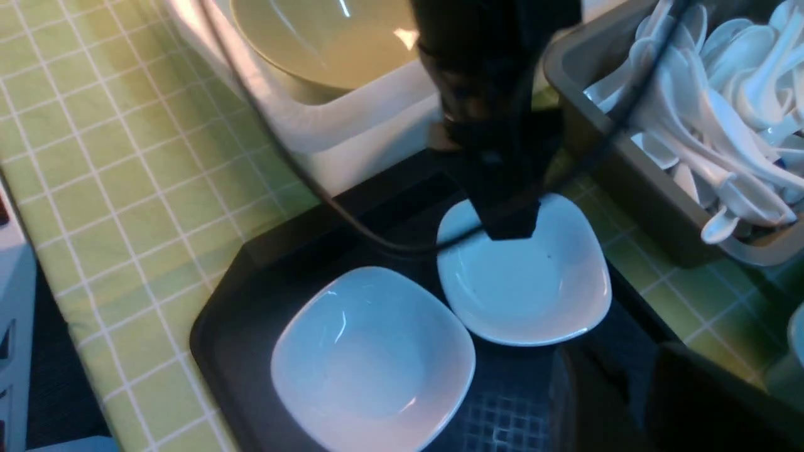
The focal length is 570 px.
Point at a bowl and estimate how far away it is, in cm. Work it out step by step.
Pixel: (372, 361)
Opposite edges: (307, 304), (441, 430)
Size in pixels = sqrt((441 - 307)^2 + (430 - 304)^2) = 184 px
Actual size: about 12.8 cm
Depth = focal length * actual size / size in pixels = 570 * 12.8 / 184 = 39.7 cm
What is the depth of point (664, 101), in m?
0.450
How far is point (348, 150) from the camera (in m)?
0.427
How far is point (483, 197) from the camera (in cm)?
27.6
